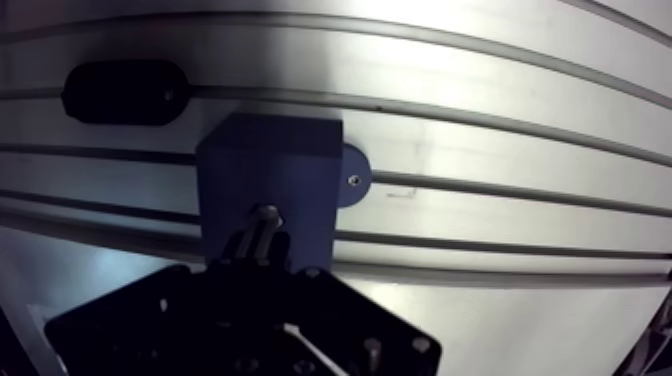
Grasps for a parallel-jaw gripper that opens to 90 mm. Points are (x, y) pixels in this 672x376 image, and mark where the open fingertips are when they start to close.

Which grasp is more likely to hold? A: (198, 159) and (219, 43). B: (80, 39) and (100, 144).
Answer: B

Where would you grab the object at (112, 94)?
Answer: [[122, 44], [126, 135]]

